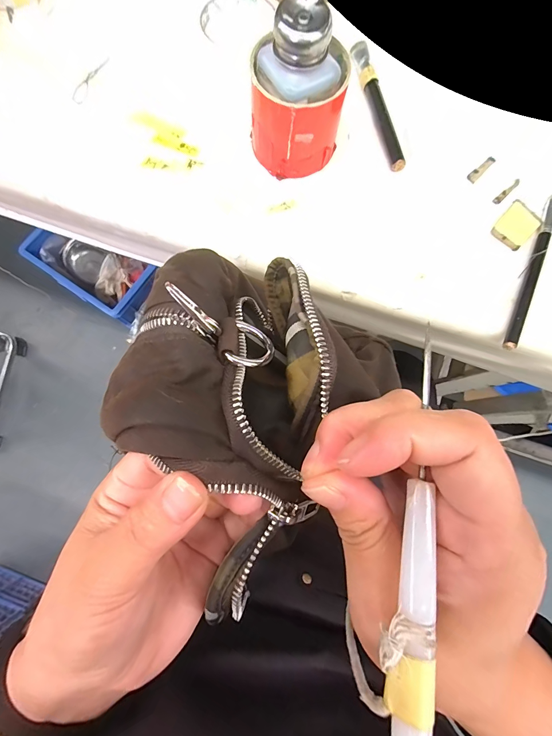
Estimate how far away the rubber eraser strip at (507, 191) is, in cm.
29.5
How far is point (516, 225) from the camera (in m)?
0.29
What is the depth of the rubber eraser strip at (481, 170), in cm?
29.7
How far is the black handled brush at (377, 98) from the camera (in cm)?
31.7
